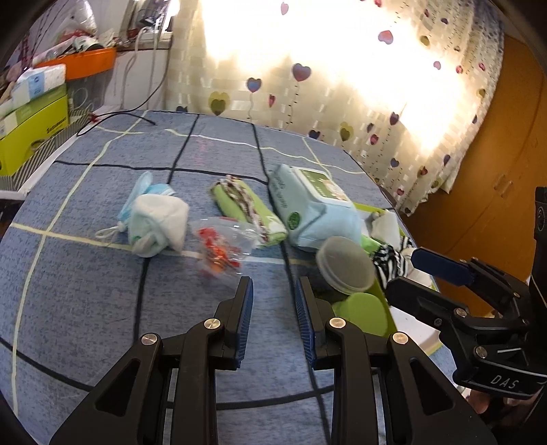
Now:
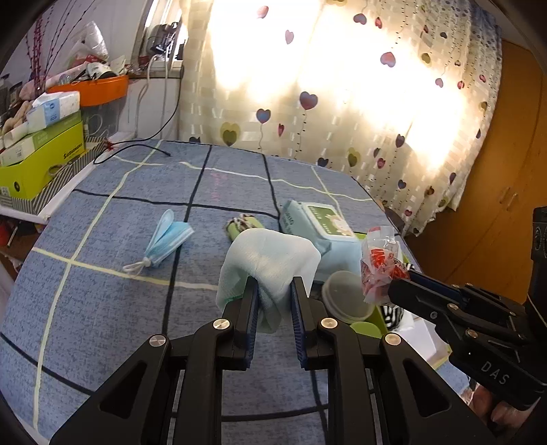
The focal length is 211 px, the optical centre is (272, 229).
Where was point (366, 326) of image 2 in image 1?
[367, 299]
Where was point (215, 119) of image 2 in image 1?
[203, 89]
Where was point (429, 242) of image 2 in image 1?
[422, 223]
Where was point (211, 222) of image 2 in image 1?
[195, 186]
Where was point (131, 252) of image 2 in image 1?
[108, 219]
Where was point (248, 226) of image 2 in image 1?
[236, 187]
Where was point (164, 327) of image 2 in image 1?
[139, 299]
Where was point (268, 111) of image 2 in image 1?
[259, 80]
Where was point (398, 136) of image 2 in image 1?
[393, 114]
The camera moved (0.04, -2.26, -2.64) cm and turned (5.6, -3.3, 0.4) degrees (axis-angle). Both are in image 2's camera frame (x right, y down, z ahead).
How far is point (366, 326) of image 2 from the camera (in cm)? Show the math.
Match in image 1: (367, 299)
Lens distortion: too large to triangulate
Depth ≈ 19.6 cm
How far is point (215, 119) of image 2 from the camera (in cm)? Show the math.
Match in image 1: (203, 89)
Lens distortion: too large to triangulate
Depth ≈ 56.2 cm
